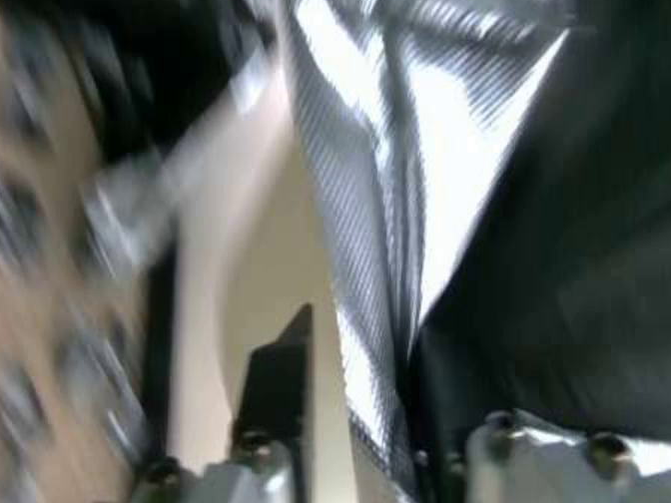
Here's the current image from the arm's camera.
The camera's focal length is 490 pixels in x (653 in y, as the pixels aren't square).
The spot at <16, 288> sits 401 mm from the camera.
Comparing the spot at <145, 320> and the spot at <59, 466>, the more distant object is the spot at <145, 320>.
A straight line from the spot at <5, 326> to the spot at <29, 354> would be 27 mm long.
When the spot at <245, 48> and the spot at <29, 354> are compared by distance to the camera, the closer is the spot at <29, 354>.
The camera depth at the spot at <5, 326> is 384 mm.
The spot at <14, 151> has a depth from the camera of 430 mm.
